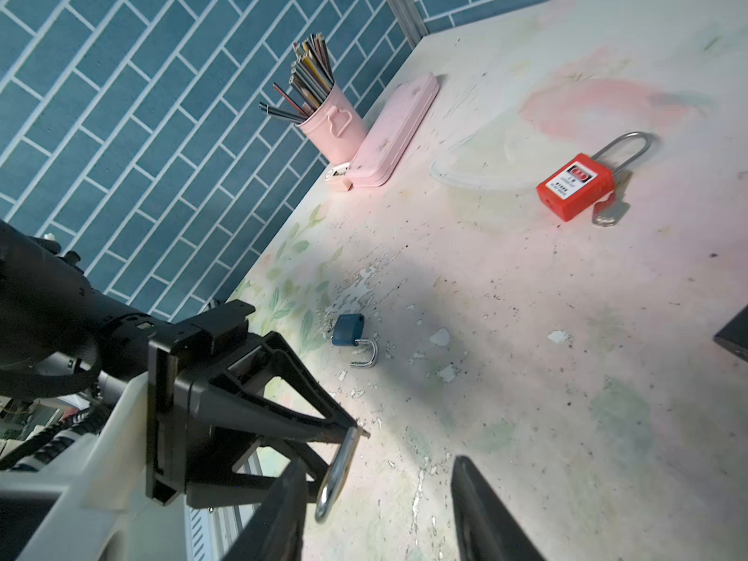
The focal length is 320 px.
[request] Were both items moved onto the same ray from the camera without changing their distances, which would be the occluder, the held shackle or the blue padlock?
[reply] the held shackle
[request] A curtain is lowered over the photo from its top edge. Which of the blue padlock or the held shackle gets covered first?
[reply] the blue padlock
[request] Viewed upside down, would the blue padlock look lower in the photo than the held shackle?
[reply] yes
